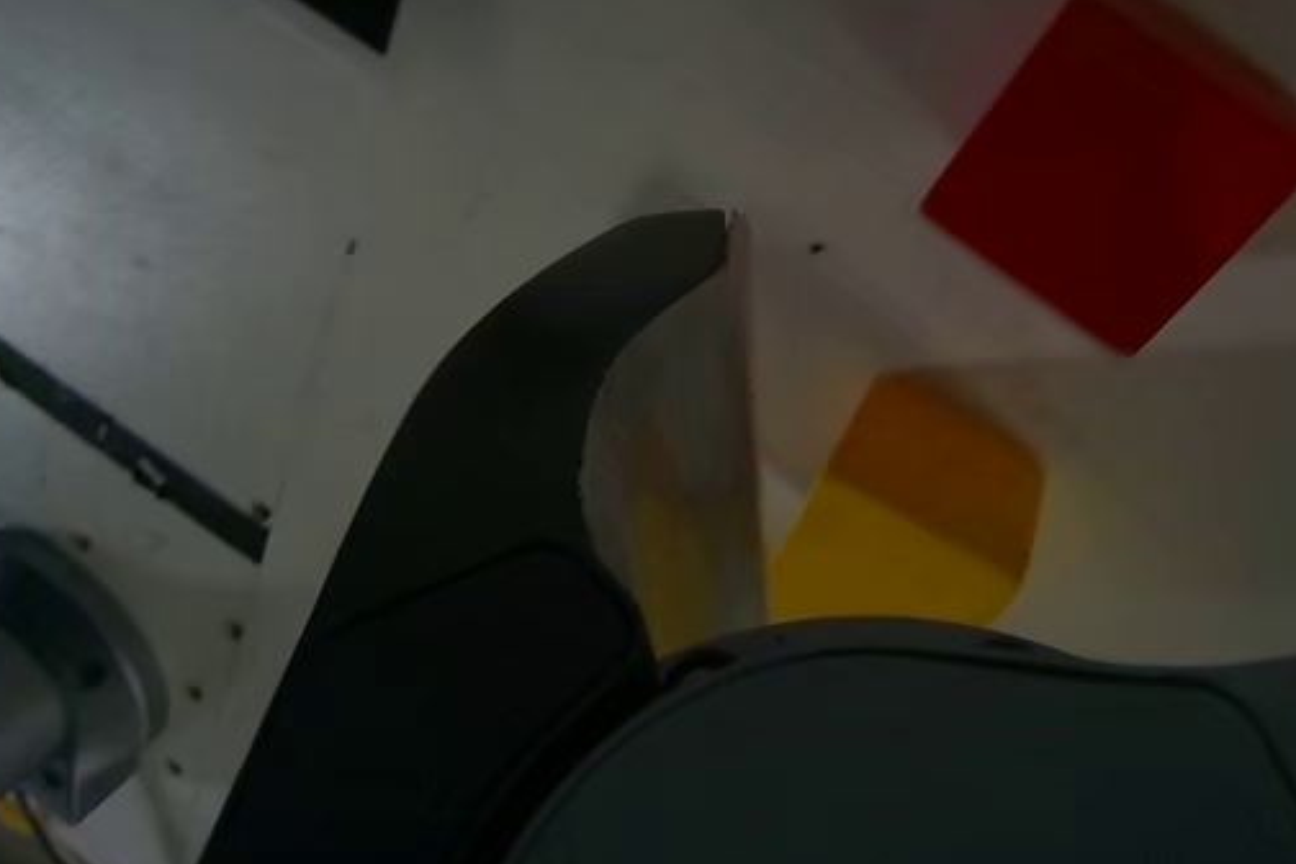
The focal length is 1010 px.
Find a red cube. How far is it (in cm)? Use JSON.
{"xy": [1122, 163], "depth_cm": 13.9}
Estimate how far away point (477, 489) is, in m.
0.078
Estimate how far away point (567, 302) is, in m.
0.096
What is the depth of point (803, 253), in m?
0.207
